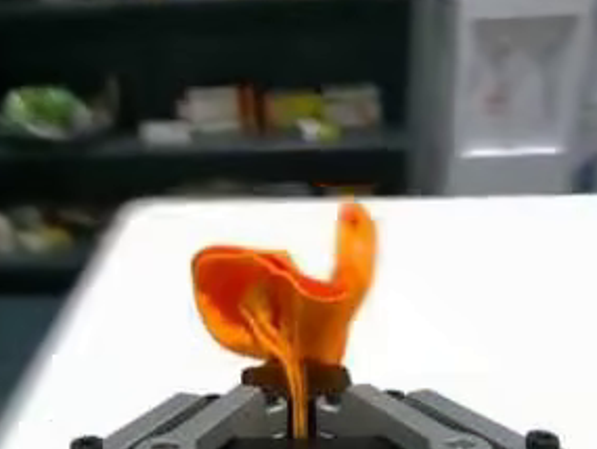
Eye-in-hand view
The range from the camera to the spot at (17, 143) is 71.1in.
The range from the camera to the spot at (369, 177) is 79.8in.
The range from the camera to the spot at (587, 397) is 16.7in.
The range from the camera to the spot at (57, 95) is 69.4in.
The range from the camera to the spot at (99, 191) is 80.8in.
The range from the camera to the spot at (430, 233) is 24.3in.
